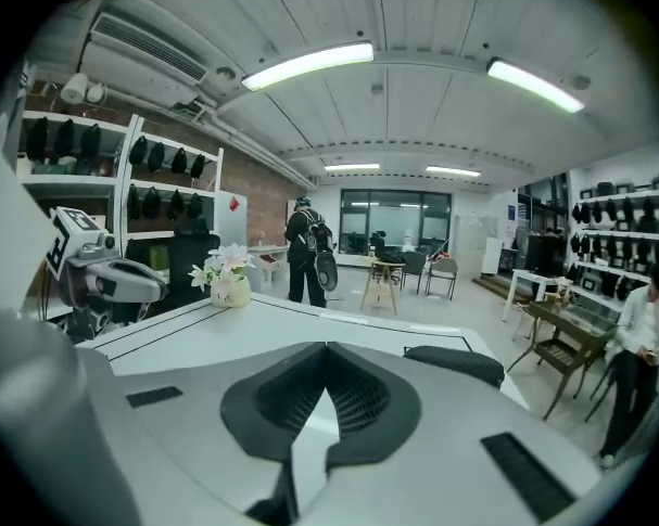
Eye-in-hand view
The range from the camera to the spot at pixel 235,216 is 1893 mm.
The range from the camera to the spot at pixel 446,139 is 2091 mm.
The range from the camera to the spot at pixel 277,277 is 3314 mm.
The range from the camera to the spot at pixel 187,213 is 1216 mm.
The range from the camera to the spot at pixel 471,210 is 3736 mm.
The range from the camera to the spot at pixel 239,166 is 2422 mm.
